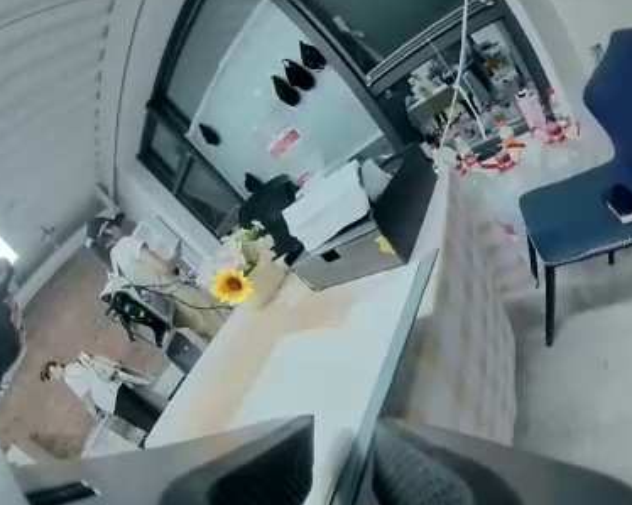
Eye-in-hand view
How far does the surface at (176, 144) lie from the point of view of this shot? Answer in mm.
I'd say 2814mm.
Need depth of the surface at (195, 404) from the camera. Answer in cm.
Looks like 47.6cm.
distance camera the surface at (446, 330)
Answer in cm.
Estimated at 23.0cm.
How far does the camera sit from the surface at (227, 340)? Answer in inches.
I'd estimate 25.2in.
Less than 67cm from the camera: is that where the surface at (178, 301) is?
Nope.
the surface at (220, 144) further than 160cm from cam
Yep.
